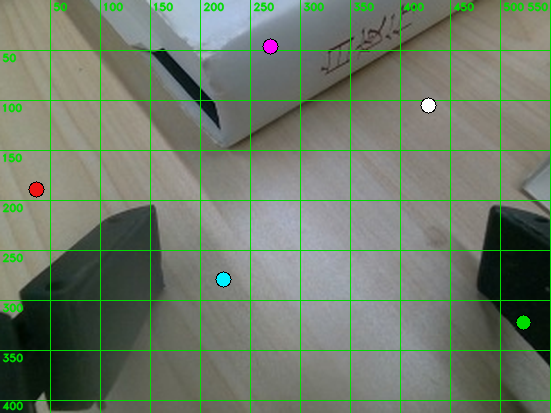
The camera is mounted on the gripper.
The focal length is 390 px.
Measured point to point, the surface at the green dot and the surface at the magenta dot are 8 centimetres apart.
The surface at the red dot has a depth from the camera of 12 centimetres.
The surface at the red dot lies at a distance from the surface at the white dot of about 13 centimetres.
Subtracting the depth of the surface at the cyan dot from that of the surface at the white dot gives 3 centimetres.
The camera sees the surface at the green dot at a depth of 8 centimetres.
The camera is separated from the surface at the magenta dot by 10 centimetres.
